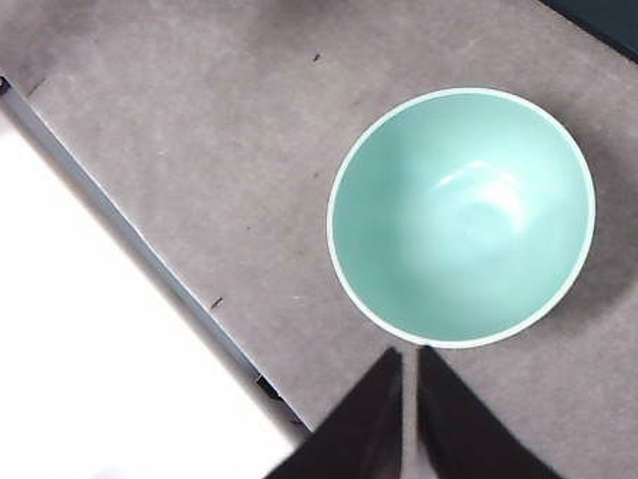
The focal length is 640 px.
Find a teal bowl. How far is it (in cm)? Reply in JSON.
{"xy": [461, 216], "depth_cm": 33.5}
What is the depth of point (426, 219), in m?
0.34
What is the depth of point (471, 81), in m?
0.36
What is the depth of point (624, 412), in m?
0.29
